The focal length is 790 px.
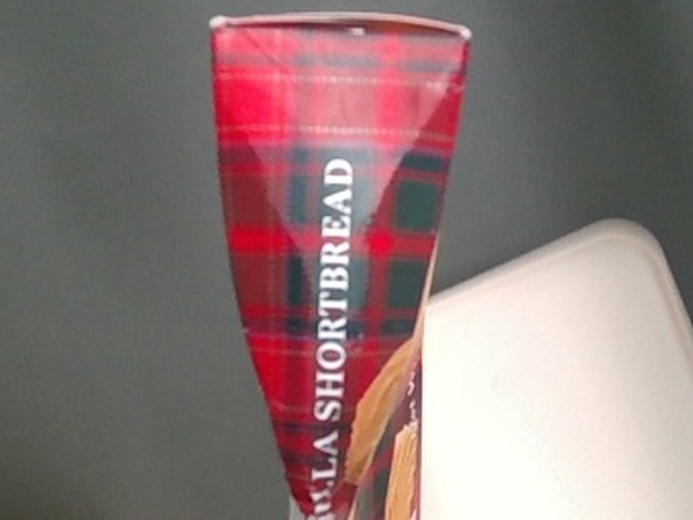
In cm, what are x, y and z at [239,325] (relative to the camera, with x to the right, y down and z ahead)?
(-7.0, 4.3, 52.3)

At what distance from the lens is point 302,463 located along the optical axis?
0.404ft

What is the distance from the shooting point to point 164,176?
519 mm

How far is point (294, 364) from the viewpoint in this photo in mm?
120

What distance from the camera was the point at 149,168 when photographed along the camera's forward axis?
0.519 m

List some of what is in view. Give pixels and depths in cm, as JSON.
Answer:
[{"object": "shiny cardboard red cookie box", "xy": [333, 255], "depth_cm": 11.7}]

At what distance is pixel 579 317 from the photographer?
1.687 ft

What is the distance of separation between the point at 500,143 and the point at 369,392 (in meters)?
0.412

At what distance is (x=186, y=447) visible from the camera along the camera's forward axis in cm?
52.7

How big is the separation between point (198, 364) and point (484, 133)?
9.43 inches

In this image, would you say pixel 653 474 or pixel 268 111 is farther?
pixel 653 474

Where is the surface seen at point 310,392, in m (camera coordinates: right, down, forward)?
(-0.005, 0.020, 0.121)

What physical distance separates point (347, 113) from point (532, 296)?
0.420 m

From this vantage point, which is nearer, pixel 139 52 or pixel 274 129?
pixel 274 129

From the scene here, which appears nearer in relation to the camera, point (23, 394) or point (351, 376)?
point (351, 376)

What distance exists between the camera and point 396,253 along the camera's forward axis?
11.9cm

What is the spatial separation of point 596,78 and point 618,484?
0.883 feet

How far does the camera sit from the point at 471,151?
1.682 feet
